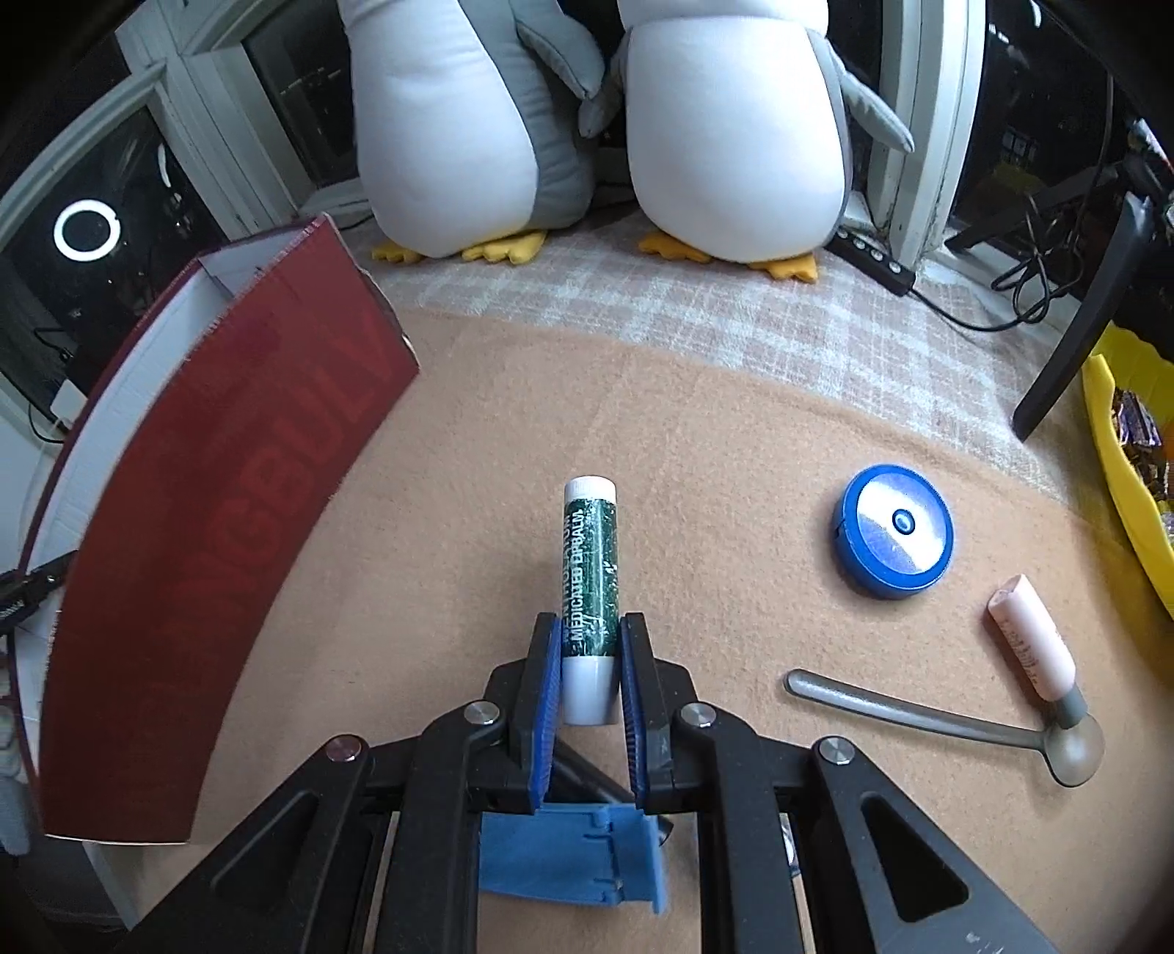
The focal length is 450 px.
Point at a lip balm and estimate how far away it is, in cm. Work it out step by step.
Position in the image: (589, 573)
Edge pixels: (590, 475), (590, 726)
Apparent span = 726 - 475 = 251 px
Actual span: about 6.8 cm
Distance from the camera = focal length * actual span / apparent span = 450 * 6.8 / 251 = 12.2 cm
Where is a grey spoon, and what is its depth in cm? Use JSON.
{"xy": [947, 723], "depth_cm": 10.7}
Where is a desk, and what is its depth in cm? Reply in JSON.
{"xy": [456, 529], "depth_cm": 17.3}
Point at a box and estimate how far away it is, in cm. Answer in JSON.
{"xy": [213, 529], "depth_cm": 13.2}
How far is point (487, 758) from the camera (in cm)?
7.0
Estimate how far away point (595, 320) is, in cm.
21.6
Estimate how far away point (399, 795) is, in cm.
6.2
